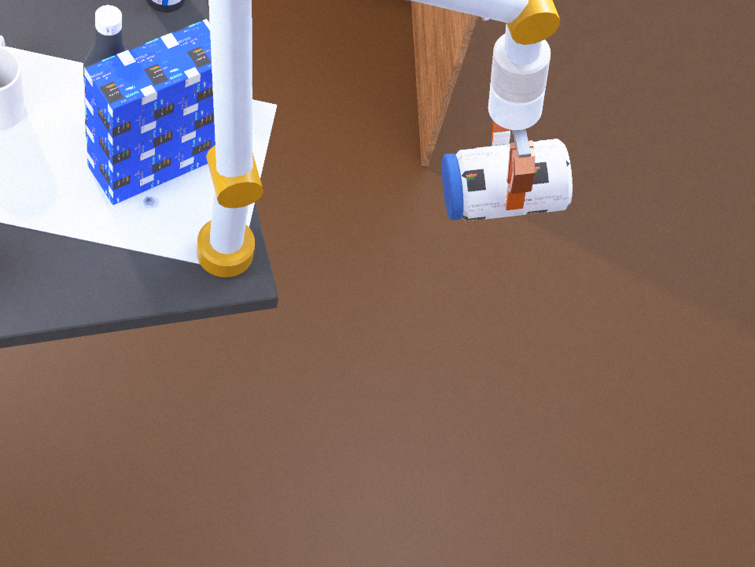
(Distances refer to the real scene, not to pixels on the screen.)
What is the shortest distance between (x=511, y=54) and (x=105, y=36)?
463 mm

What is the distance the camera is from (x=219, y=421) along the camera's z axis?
2674 millimetres

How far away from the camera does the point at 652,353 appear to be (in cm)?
289.1

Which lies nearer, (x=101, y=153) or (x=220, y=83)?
(x=220, y=83)

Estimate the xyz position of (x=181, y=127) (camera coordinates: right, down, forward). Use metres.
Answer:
(-0.234, -0.186, 1.725)

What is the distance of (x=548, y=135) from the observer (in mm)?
3119

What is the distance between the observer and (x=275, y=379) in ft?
8.968

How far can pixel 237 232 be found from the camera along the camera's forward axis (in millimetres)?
1697

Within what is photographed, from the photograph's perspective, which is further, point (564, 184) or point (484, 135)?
point (484, 135)

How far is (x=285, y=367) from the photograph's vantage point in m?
2.750

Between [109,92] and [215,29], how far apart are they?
29.3 cm

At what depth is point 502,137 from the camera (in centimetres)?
179.5

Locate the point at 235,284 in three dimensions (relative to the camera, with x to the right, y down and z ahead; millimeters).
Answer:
(-173, 1, 1756)

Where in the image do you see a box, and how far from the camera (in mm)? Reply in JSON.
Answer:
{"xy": [150, 113], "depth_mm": 1659}

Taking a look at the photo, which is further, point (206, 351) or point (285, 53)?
point (285, 53)

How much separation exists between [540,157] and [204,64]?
0.423 meters

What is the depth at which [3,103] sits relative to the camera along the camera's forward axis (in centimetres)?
176.3

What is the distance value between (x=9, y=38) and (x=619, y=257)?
150.6 centimetres
